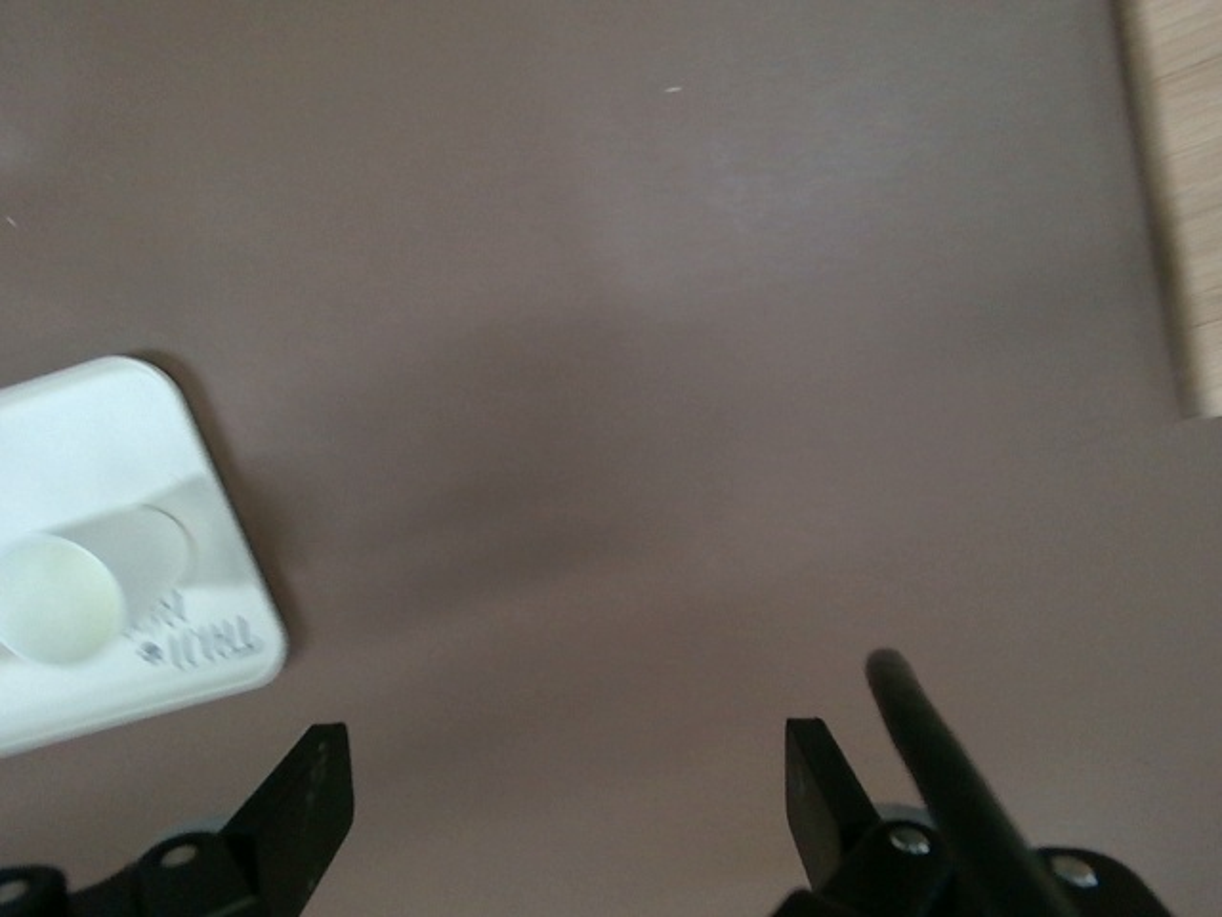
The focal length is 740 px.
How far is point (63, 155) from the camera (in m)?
0.41
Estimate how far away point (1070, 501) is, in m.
0.44
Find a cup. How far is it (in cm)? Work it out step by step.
Pixel: (79, 581)
Opposite edges: (76, 525), (108, 643)
Size in the image = √((108 - 76)² + (643 - 525)²) = 122 px
Real size ≈ 6.6 cm
Depth = focal length · real size / size in the image = 740 · 6.6 / 122 = 40.0 cm
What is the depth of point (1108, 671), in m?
0.47
